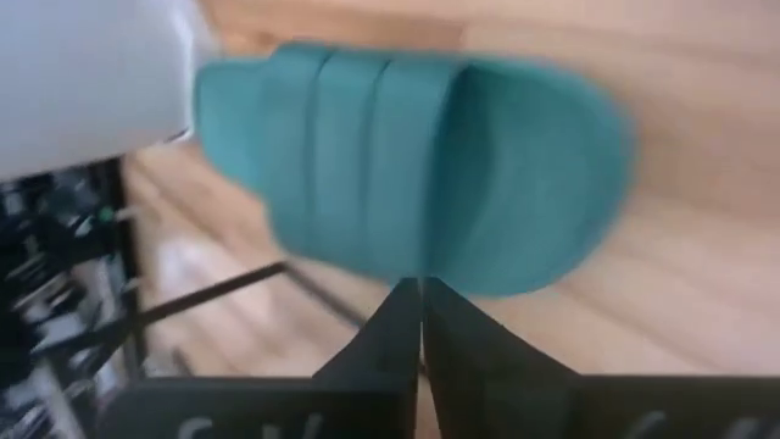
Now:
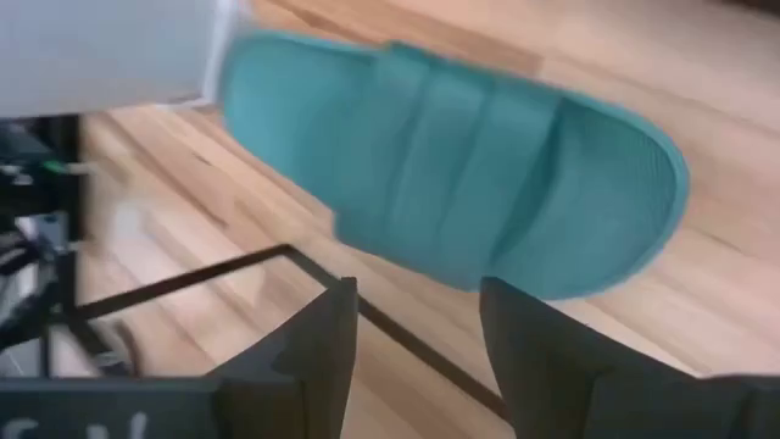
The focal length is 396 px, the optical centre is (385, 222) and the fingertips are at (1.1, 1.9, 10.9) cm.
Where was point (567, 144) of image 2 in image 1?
[495, 115]
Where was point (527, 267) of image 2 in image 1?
[479, 262]
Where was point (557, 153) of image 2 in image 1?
[489, 127]
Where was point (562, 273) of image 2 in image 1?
[514, 265]
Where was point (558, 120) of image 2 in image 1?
[475, 89]
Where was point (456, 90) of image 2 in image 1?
[346, 76]
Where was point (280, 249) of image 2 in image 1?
[277, 267]
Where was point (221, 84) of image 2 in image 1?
[200, 118]
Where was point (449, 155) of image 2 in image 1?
[354, 146]
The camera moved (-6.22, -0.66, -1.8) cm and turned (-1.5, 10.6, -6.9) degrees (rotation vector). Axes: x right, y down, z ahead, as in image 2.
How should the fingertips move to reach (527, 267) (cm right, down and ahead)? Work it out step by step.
Match in image 1: (479, 262)
Lens distortion: small
Corrected for the turn = (479, 262) rotated by (1.5, -10.6, 6.9) degrees = (399, 257)
Shift in x = 399 - 527 = -128 px
Pixels from centre = 399 - 385 = 14 px
Depth = (focal length * move right - pixels from centre * move ahead) / shift = (396 * (-6.22) - 14 * (-1.8)) / (-128) = (-2463.12 - (-25.2)) / (-128) = -2437.92 / (-128) = 19.0 cm
Right of the camera = (x - centre x) * depth / focal length = (527 - 385) * 19.0 / 396 = 6.8 cm
Down from the camera = (y - centre y) * depth / focal length = (267 - 222) * 19.0 / 396 = 2.2 cm
Offset = (right, down, depth) - fingertips = (6.8, 2.2, 19.0) - (1.1, 1.9, 10.9) = (5.7, 0.3, 8.1) cm
Would closing now pinch that exact spot? no
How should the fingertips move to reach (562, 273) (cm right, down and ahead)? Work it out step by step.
Match in image 1: (514, 265)
Lens distortion: small
Corrected for the turn = (514, 265) rotated by (1.5, -10.6, 6.9) degrees = (432, 263)
Shift in x = 432 - 562 = -130 px
Pixels from centre = 432 - 385 = 47 px
Depth = (focal length * move right - pixels from centre * move ahead) / shift = (396 * (-6.22) - 47 * (-1.8)) / (-130) = (-2463.12 - (-84.6)) / (-130) = -2378.52 / (-130) = 18.3 cm
Right of the camera = (x - centre x) * depth / focal length = (562 - 385) * 18.3 / 396 = 8.2 cm
Down from the camera = (y - centre y) * depth / focal length = (273 - 222) * 18.3 / 396 = 2.4 cm
Offset = (right, down, depth) - fingertips = (8.2, 2.4, 18.3) - (1.1, 1.9, 10.9) = (7.1, 0.5, 7.4) cm
Would closing now pinch that exact spot? no
